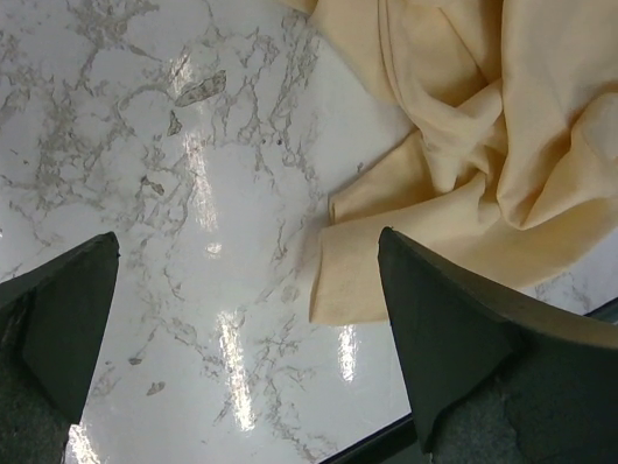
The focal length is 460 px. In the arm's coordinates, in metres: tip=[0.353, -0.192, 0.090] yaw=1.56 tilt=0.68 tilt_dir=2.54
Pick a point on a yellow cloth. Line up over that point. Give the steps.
Yellow cloth: at (471, 14)
Where the gripper would land: (179, 177)
Error right in the picture ≈ 0.153 m
Error up in the picture ≈ 0.075 m
Picture right, in the arm's axes = (cos(yaw), sin(yaw)) = (cos(1.56), sin(1.56)) = (0.011, 1.000)
Picture up, in the arm's axes = (-sin(yaw), cos(yaw)) = (-1.000, 0.011)
Move = error right × picture right + error up × picture up = 0.153 × (0.011, 1.000) + 0.075 × (-1.000, 0.011) = (-0.073, 0.154) m
New position = tip + move = (0.353, -0.192) + (-0.073, 0.154) = (0.280, -0.038) m
Distance to move = √((-0.073)² + 0.154²) = 0.170 m
Lined up before moving (within 0.02 m)? 0.170 ≥ 0.02, so no
